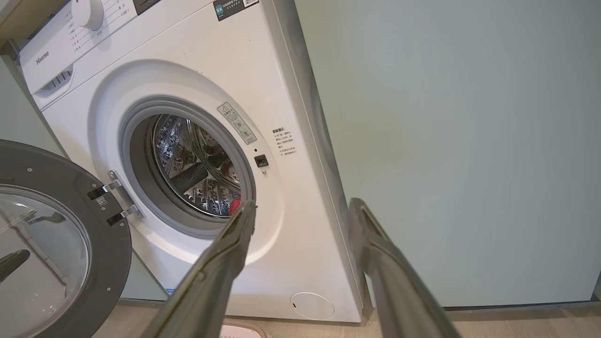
**Question:** So how far away from us is the point at column 449, row 65 in this picture? Give it in inches. Return JSON.
**Answer:** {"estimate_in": 11.5}

**Question:** So how far away from us is the point at column 194, row 23 in this picture? Give it in inches. Return JSON.
**Answer:** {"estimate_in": 13.2}

**Question:** So how far away from us is the point at column 317, row 24 in this picture? Give it in inches. Return JSON.
**Answer:** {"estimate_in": 11.9}

**Question:** So how far away from us is the point at column 547, row 311 in this picture? Give it in inches. Return JSON.
**Answer:** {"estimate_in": 18.7}

**Question:** So how far away from us is the point at column 393, row 188 in this picture? Give it in inches. Return JSON.
**Answer:** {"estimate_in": 15.1}

